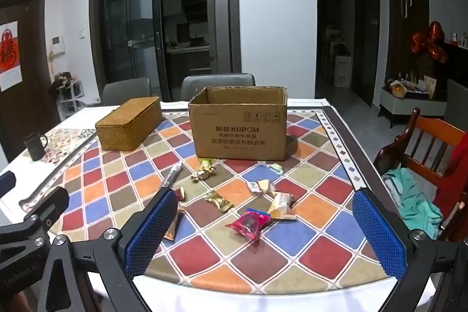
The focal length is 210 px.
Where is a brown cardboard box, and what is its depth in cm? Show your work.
Location: (233, 121)
Edges: (190, 123), (286, 123)
Span in the image = 286 - 190 = 96 px
True span ≈ 22.6 cm
Distance from the camera = focal length * true span / span in the image = 210 * 22.6 / 96 = 49.4 cm
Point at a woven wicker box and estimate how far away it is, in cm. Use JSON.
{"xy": [126, 128], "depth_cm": 53.8}
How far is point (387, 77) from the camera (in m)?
2.328
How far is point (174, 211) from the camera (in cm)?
10.0
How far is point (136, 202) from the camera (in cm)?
38.2
